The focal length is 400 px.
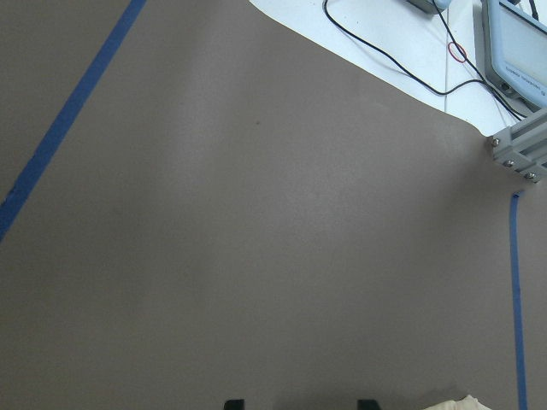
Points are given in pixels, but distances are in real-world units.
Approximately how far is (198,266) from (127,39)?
177mm

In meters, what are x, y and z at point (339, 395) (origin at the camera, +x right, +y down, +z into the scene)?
(0.043, 0.124, 0.261)

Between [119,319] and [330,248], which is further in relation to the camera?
[330,248]

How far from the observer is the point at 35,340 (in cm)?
20.5

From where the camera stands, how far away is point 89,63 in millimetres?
274

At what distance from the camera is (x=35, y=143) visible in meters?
0.240

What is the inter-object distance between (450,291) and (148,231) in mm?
248

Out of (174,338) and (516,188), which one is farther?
(516,188)

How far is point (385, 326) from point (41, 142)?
0.265 meters

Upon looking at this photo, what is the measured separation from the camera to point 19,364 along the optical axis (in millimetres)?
199

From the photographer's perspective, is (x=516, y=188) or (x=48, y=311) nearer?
(x=48, y=311)

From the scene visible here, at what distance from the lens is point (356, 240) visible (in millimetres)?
313

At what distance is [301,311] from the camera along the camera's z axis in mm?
272

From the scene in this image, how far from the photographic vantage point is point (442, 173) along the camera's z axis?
38.3 centimetres

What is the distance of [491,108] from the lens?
653mm

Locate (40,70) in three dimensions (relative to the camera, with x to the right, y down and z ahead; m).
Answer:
(-0.152, -0.089, 0.258)

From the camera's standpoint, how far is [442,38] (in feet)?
2.214

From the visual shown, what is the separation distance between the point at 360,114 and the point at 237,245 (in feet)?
0.592

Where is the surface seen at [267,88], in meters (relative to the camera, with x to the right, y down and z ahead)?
(-0.006, -0.100, 0.333)

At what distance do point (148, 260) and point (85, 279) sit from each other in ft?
0.118

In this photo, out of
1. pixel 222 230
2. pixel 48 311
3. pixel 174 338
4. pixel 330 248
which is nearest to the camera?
pixel 48 311

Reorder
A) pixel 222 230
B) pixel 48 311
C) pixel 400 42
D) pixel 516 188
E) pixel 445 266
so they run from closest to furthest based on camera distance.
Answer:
pixel 48 311 < pixel 222 230 < pixel 445 266 < pixel 516 188 < pixel 400 42

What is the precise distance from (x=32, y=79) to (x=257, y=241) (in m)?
0.180
